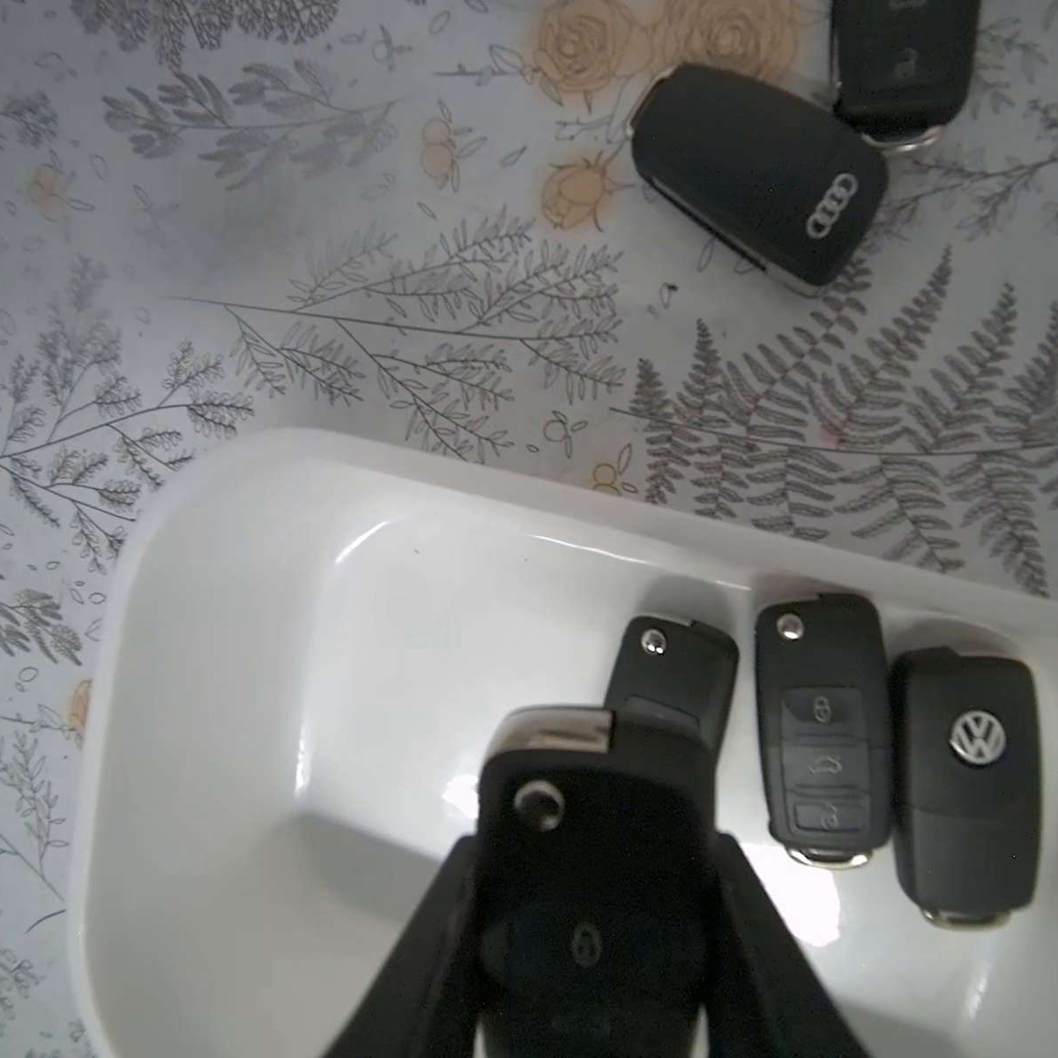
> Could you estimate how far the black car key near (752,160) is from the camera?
5.9 inches
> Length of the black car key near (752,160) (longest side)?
2.6 inches
